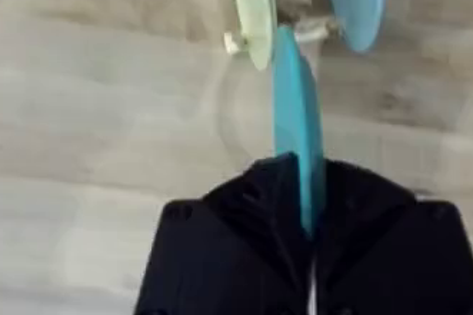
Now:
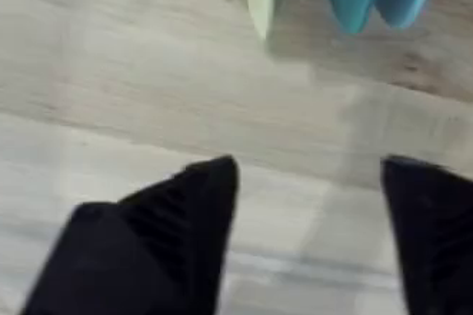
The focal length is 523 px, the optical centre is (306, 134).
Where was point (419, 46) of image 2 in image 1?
[393, 87]
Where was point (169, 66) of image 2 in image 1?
[190, 125]
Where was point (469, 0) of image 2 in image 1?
[425, 46]
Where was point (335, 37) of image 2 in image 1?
[323, 87]
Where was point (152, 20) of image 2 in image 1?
[176, 87]
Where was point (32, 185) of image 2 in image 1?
[69, 249]
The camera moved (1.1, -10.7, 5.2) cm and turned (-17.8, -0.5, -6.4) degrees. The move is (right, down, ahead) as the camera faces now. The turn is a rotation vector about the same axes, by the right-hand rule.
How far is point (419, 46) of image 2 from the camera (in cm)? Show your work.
In image 1: (393, 87)
Lens distortion: small
Without the rotation = (393, 87) rotated by (17.8, 0.5, 6.4) degrees = (419, -76)
Disparity in y = -76 − 46 = -122 px
Pixels from centre = -76 − 134 = -210 px
Depth = (focal length × move down − pixels from centre × move ahead) ÷ disparity = (523 × (-10.7) − (-210) × 5.2) ÷ (-122) = (-5596.1 − (-1092)) ÷ (-122) = -4504.1 ÷ (-122) = 36.9 cm
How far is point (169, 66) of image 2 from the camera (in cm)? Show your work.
In image 1: (190, 125)
Lens distortion: small
Without the rotation = (190, 125) rotated by (17.8, 0.5, 6.4) degrees = (199, -57)
Disparity in y = -57 − 66 = -123 px
Pixels from centre = -57 − 134 = -191 px
Depth = (focal length × move down − pixels from centre × move ahead) ÷ disparity = (523 × (-10.7) − (-191) × 5.2) ÷ (-123) = (-5596.1 − (-993.2)) ÷ (-123) = -4602.9 ÷ (-123) = 37.4 cm
